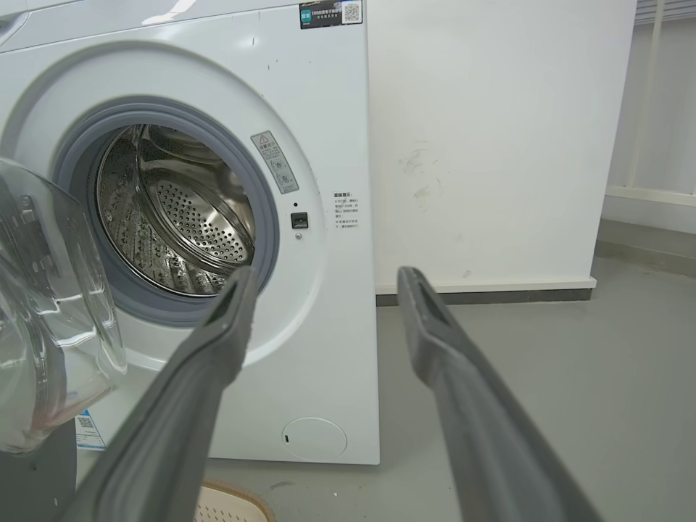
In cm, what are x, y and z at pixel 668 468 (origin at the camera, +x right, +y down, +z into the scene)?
(57.5, 37.3, 65.4)

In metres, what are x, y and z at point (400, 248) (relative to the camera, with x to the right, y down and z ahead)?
(0.159, -0.040, 1.118)

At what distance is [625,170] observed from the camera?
132.4cm

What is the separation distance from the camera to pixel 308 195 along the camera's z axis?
18.80 inches

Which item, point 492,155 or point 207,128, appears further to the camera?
point 492,155

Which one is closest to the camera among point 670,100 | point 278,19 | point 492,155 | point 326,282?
point 278,19

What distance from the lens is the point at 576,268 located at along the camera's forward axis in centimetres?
113.0

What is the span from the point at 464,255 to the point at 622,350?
462 millimetres

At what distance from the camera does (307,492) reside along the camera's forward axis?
64.2 centimetres

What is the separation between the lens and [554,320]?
1095mm

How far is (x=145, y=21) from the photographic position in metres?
0.389

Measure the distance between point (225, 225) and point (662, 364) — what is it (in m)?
1.136

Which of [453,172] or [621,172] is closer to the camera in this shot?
[453,172]

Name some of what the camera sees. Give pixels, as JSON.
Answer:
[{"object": "clear glass bowl", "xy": [4, 291]}]

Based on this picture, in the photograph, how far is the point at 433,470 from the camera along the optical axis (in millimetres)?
678

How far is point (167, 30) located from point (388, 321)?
0.938 metres

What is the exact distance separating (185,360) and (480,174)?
3.517 ft

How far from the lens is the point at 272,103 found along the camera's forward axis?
41.8cm
